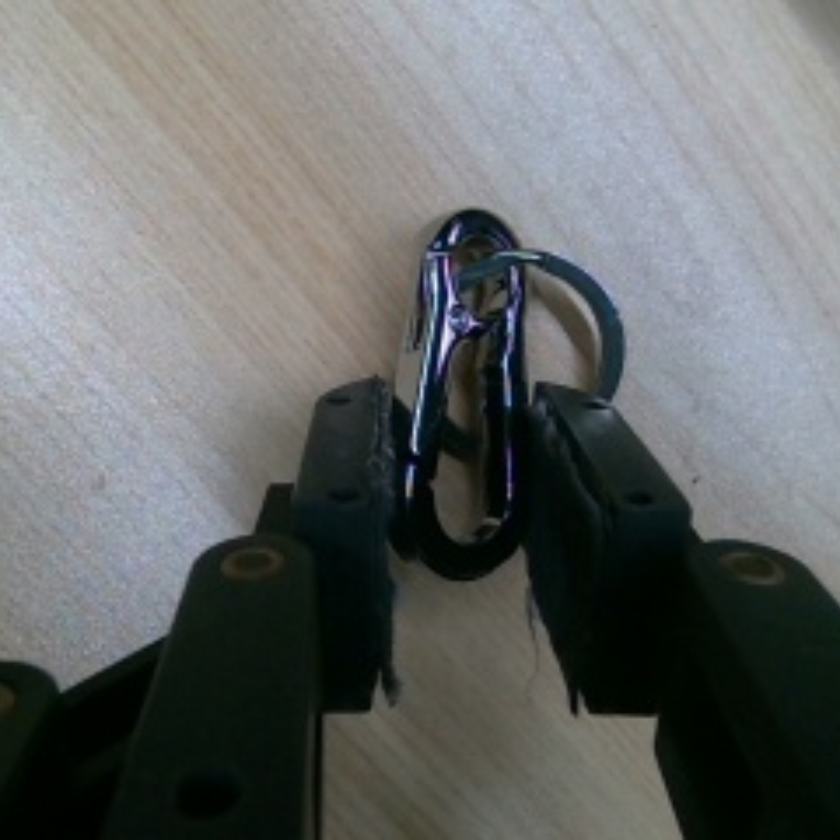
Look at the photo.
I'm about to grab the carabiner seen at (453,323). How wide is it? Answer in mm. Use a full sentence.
The breadth of the carabiner seen at (453,323) is about 15 mm.

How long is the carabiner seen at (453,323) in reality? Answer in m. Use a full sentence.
In real life, the carabiner seen at (453,323) is about 0.050 m long.

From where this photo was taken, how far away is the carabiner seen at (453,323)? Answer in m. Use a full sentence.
Along the camera's viewing axis, the carabiner seen at (453,323) is 0.090 m out.

